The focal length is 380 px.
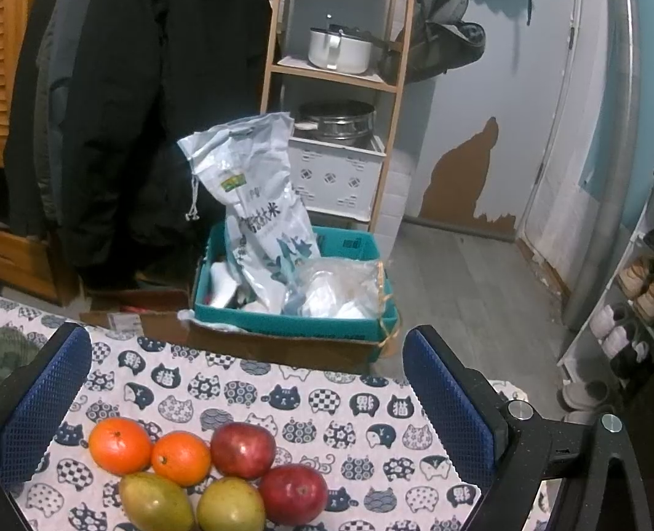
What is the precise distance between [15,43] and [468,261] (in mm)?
1771

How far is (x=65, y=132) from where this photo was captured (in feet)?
1.68

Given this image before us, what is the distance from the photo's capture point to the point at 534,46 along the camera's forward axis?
1.32m

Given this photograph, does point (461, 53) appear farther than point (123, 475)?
Yes

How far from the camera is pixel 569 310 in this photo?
1.36 m

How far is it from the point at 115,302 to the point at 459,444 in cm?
96.6

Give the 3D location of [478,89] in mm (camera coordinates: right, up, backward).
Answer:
(704, 733, -1449)

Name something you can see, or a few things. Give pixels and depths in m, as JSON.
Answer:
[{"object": "bench", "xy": [327, 403], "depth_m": 0.469}]

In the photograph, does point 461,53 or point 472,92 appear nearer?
point 461,53

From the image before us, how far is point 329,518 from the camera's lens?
1.169 feet

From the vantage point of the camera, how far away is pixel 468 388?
0.09 metres

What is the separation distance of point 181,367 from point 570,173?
1.79m

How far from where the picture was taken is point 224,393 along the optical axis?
1.459 ft

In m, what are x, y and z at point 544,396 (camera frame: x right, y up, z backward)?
(0.727, -0.434, -1.042)

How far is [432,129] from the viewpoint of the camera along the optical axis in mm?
1562

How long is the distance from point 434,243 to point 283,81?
3.438ft

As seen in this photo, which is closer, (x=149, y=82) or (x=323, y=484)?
(x=323, y=484)

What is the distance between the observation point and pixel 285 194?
733mm
